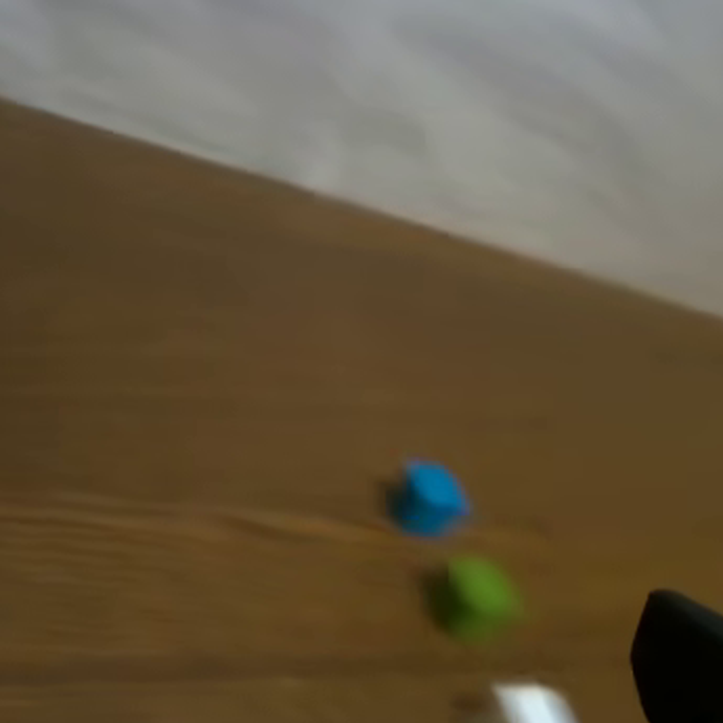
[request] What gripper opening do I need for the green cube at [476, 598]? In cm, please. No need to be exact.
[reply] roughly 4cm
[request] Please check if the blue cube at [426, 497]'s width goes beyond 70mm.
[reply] no
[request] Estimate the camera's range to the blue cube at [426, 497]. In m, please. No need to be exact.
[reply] roughly 0.35m
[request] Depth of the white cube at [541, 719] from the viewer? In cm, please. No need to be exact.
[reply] roughly 28cm
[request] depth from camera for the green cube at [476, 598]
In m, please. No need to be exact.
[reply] roughly 0.31m
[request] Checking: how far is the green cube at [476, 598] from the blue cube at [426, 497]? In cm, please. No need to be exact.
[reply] roughly 6cm
